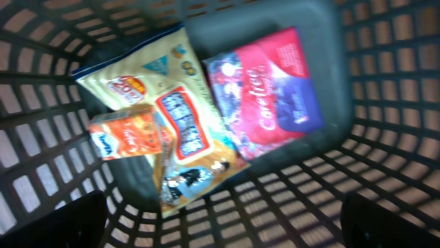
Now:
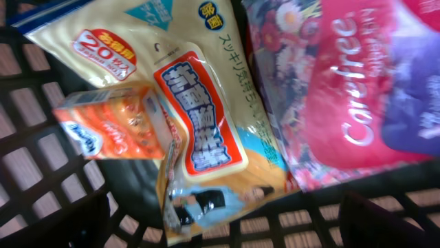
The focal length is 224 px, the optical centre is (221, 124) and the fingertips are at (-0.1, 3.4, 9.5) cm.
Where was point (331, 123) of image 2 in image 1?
[254, 119]
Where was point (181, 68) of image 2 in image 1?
[174, 95]
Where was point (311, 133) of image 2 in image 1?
[245, 125]
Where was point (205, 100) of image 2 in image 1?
[188, 113]
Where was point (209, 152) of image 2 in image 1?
[191, 142]
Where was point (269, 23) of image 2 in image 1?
[219, 72]
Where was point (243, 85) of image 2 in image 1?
[209, 103]
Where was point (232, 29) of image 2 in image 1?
[200, 74]
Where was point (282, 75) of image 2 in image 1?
[227, 96]
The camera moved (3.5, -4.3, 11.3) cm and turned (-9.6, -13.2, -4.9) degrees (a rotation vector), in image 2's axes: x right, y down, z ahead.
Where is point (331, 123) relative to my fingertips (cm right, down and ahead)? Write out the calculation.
Match in image 1: (254, 119)
Lens distortion: small
Corrected for the turn = (254, 119) rotated by (9.6, 13.2, 4.9) degrees = (313, 85)
Disparity in y = 85 - 123 = -38 px
Pixels from centre = 85 - 124 = -39 px
Depth = (focal length × move down - pixels from centre × move ahead) / disparity = (224 × (-4.3) - (-39) × 11.3) / (-38) = (-963.2 - (-440.7)) / (-38) = -522.5 / (-38) = 13.8 cm
Right of the camera = (x - centre x) × depth / focal length = (331 - 221) × 13.8 / 224 = 6.8 cm
Down from the camera = (y - centre y) × depth / focal length = (123 - 124) × 13.8 / 224 = -0.1 cm
From the fingertips = (right, down, depth) - fingertips = (6.8, -0.1, 13.8) - (-0.1, 3.4, 9.5) = (6.9, -3.5, 4.3) cm
If I closed now, would that point be between the fingertips? no
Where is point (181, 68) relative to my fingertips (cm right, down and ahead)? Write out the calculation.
Match in image 1: (174, 95)
Lens distortion: small
Corrected for the turn = (174, 95) rotated by (9.6, 13.2, 4.9) degrees = (230, 55)
Disparity in x = 230 - 181 = 49 px
Pixels from centre = 230 - 221 = 9 px
Depth = (focal length × move right - pixels from centre × move ahead) / disparity = (224 × 3.5 - 9 × 11.3) / 49 = (784 - 101.7) / 49 = 682.3 / 49 = 13.9 cm
Right of the camera = (x - centre x) × depth / focal length = (181 - 221) × 13.9 / 224 = -2.5 cm
Down from the camera = (y - centre y) × depth / focal length = (68 - 124) × 13.9 / 224 = -3.5 cm
From the fingertips = (right, down, depth) - fingertips = (-2.5, -3.5, 13.9) - (-0.1, 3.4, 9.5) = (-2.4, -6.9, 4.4) cm
If I closed now, would that point be between the fingertips? no
